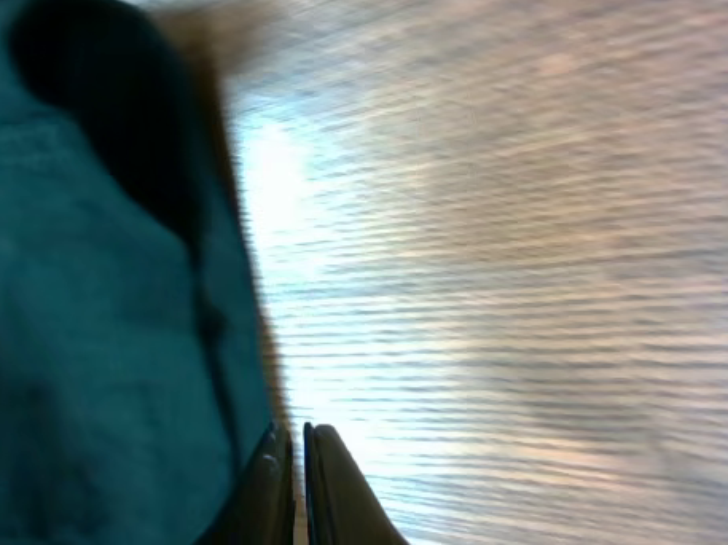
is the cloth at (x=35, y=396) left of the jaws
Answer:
yes
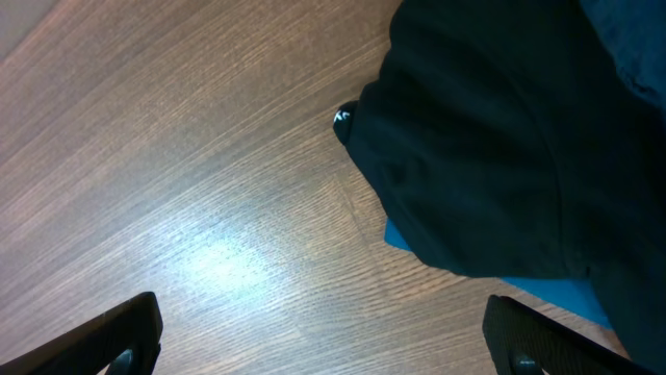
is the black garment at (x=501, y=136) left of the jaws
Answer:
no
